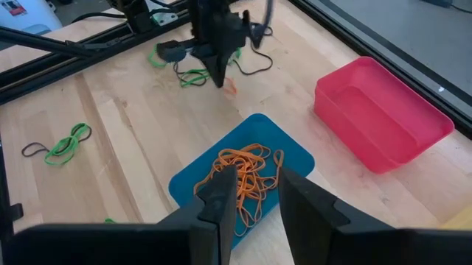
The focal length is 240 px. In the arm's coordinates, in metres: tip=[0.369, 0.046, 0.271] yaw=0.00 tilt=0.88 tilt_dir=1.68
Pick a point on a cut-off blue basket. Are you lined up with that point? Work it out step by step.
Cut-off blue basket: pixel (258, 131)
Where the gripper would land if lowered vertically: (269, 238)
Offset right in the image: about -0.008 m
Offset up in the image: about 0.165 m
Image right, in the arm's axes = (cos(yaw), sin(yaw)) = (cos(0.00), sin(0.00)) = (1.000, 0.000)
Image up, in the arm's axes = (-sin(yaw), cos(yaw)) = (0.000, 1.000)
Move = offset right * image right + offset up * image up = -0.008 * (1.000, 0.000) + 0.165 * (0.000, 1.000) = (-0.008, 0.165) m
Target = tip + move = (0.369, 0.046) + (-0.008, 0.165) = (0.361, 0.211) m
Distance to move = sqrt((-0.008)^2 + 0.165^2) = 0.165 m
Lined up (within 0.02 m)? 0.165 >= 0.02, so no
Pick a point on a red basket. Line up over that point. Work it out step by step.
Red basket: pixel (387, 124)
Where the gripper would land if lowered vertically: (269, 238)
Offset right in the image: about 0.225 m
Offset up in the image: about 0.190 m
Image right, in the arm's axes = (cos(yaw), sin(yaw)) = (cos(0.00), sin(0.00)) = (1.000, 0.000)
Image up, in the arm's axes = (-sin(yaw), cos(yaw)) = (0.000, 1.000)
Move = offset right * image right + offset up * image up = 0.225 * (1.000, 0.000) + 0.190 * (0.000, 1.000) = (0.225, 0.190) m
Target = tip + move = (0.369, 0.046) + (0.225, 0.190) = (0.594, 0.236) m
Distance to move = sqrt(0.225^2 + 0.190^2) = 0.294 m
Already lined up (within 0.02 m)? 0.294 >= 0.02, so no
